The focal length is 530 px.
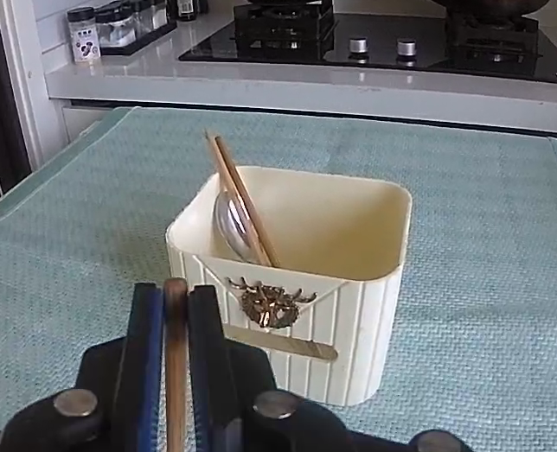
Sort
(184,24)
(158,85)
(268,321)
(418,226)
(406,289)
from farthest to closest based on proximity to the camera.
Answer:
(184,24) → (158,85) → (418,226) → (406,289) → (268,321)

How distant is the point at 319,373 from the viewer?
37.3 centimetres

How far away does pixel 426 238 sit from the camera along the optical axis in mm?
568

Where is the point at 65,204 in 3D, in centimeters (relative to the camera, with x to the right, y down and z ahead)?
(-27.0, -2.4, 63.9)

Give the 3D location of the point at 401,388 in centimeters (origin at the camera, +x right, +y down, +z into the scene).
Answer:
(10.1, 13.0, 40.4)

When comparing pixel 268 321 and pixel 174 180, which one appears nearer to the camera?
pixel 268 321

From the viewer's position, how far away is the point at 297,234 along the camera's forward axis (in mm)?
458

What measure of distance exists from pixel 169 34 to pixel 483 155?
2.538 feet

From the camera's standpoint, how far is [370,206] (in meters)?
0.429

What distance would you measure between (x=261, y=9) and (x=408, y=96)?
427 mm

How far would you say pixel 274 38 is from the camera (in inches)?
40.24

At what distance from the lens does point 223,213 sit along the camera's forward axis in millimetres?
428

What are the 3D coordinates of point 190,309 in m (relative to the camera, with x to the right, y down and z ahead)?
(-0.019, 0.018, 0.114)

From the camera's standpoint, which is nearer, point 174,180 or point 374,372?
point 374,372

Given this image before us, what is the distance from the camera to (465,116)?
0.779 meters

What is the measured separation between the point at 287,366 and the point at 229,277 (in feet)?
0.280

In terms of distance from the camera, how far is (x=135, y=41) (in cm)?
104.8

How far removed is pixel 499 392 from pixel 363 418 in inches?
4.53

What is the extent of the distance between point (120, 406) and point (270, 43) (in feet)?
3.315

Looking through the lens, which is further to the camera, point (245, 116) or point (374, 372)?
point (245, 116)

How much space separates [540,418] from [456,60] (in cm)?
70.1

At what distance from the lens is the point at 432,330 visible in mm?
453

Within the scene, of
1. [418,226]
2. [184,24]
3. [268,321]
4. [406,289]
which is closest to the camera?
[268,321]
